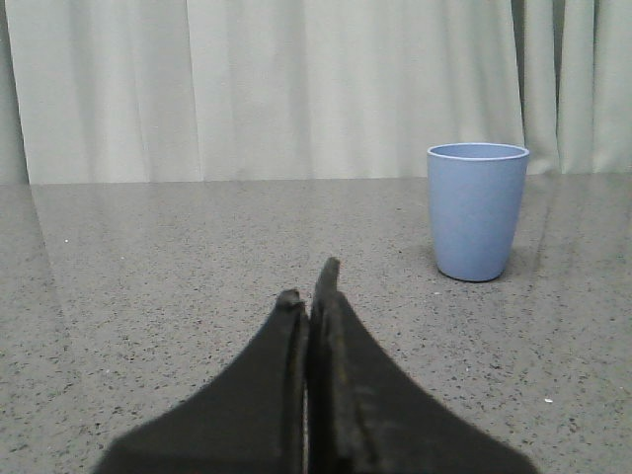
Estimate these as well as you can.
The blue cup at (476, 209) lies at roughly 37.4cm from the camera.
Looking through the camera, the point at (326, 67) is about 75.6cm away.
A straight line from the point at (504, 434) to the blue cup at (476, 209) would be 17.8cm long.
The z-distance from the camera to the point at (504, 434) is 23.9cm.
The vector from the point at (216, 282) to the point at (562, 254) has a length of 32.1cm.
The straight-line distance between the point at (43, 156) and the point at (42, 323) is 54.1cm.
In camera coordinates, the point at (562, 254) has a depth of 46.0cm.
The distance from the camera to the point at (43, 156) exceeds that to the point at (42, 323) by 44.6cm.
